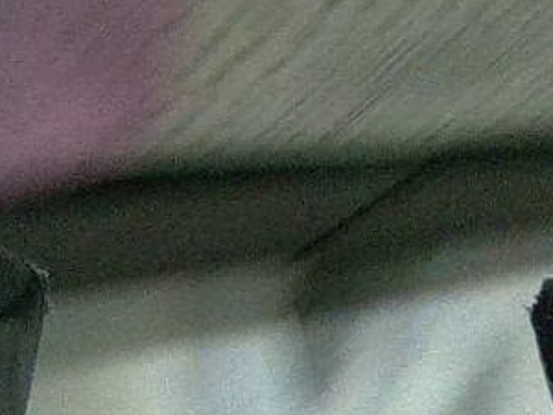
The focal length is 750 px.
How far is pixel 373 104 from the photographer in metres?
0.304

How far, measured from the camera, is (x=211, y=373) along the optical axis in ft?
1.787

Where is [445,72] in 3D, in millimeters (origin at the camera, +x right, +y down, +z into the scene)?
(64, -51, 297)

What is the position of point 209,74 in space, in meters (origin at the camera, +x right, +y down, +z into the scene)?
(-0.021, -0.041, 0.239)

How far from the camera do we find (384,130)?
0.340m

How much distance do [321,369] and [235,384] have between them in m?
0.078

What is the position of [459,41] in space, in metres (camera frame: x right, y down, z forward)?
(0.064, -0.058, 0.273)

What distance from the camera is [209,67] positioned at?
23.4cm

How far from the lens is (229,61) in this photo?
235mm

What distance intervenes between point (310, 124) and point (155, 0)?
12.3 centimetres

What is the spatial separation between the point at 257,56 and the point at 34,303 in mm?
160

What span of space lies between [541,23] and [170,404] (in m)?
0.359

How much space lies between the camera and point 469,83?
31.5 centimetres

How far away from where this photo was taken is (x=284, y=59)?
9.70 inches

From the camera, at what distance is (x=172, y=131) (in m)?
0.268

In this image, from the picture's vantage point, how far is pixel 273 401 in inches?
22.02
